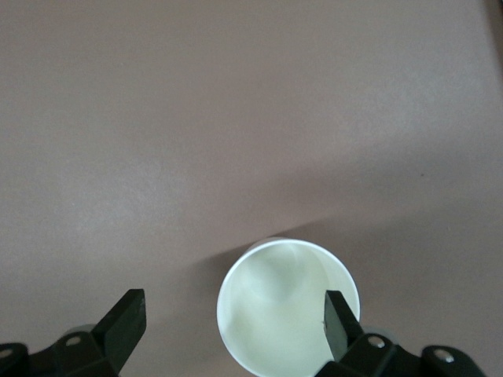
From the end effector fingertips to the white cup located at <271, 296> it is 8.5 centimetres.
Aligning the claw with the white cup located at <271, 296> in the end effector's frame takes 2.4 centimetres right and 2.8 centimetres down.
